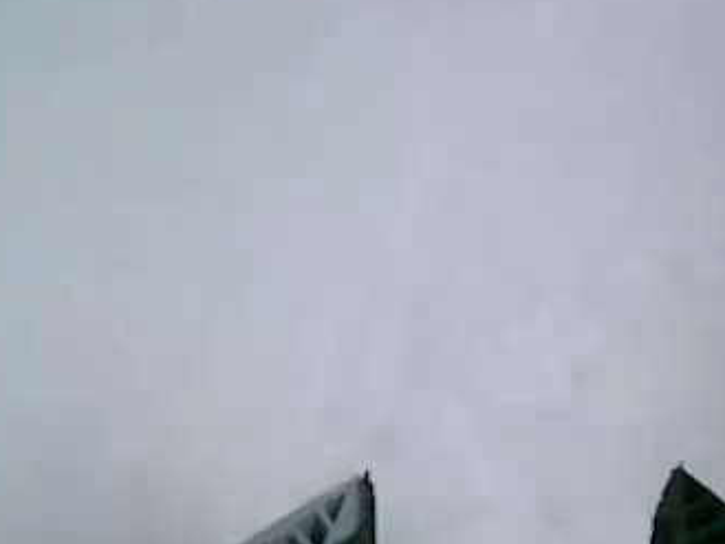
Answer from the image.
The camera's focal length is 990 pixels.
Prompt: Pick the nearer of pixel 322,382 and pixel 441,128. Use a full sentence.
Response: In the depth comparison of pixel 322,382 and pixel 441,128, the closer one is pixel 322,382.

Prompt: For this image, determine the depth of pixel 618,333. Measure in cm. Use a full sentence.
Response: By my estimate, pixel 618,333 is 23 centimeters from the camera.

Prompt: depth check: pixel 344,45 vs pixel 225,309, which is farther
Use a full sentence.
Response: Comparing how far pixel 344,45 and pixel 225,309 are from the camera, the farther is pixel 344,45.

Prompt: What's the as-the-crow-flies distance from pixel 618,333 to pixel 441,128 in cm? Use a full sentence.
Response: As the crow flies, pixel 618,333 to pixel 441,128 is 9 centimeters.

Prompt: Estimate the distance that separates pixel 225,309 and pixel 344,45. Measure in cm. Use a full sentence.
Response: Going straight from pixel 225,309 to pixel 344,45 covers 10 centimeters.

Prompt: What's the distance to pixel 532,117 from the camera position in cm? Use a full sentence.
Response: From where the picture was taken, pixel 532,117 is about 28 centimeters away.

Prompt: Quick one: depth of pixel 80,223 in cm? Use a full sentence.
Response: Pixel 80,223 sits 29 centimeters from the camera.

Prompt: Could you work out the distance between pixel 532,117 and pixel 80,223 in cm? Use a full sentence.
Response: A straight line from pixel 532,117 to pixel 80,223 would be 13 centimeters long.

